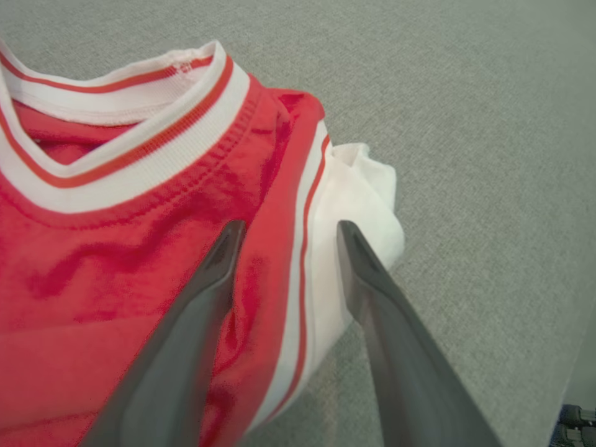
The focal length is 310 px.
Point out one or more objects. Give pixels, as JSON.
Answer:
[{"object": "cloth", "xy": [71, 267]}]

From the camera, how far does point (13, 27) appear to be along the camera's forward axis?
0.430ft

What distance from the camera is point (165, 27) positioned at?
0.165m

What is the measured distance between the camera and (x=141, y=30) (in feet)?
0.514

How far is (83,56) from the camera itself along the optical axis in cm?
13.4
